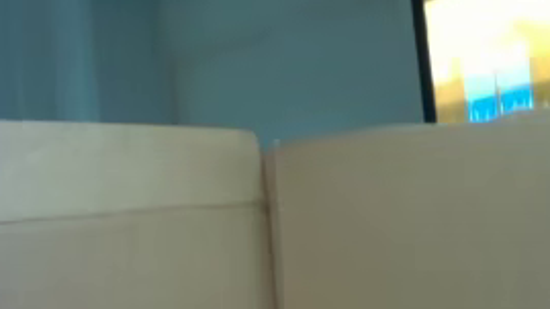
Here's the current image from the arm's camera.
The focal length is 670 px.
- i need the depth for the spot at (x=227, y=15)
[A] 3.2 feet
[B] 6.7 feet
[C] 14.0 feet
[D] 1.5 feet
- C
- i need the depth for the spot at (x=262, y=5)
[A] 5.9 feet
[B] 13.2 feet
[C] 8.8 feet
[D] 3.9 feet
- B
- i need the depth for the spot at (x=411, y=172)
[A] 1.6 feet
[B] 3.3 feet
[C] 7.0 feet
- B
- i need the depth for the spot at (x=297, y=262)
[A] 4.0 feet
[B] 2.6 feet
- A
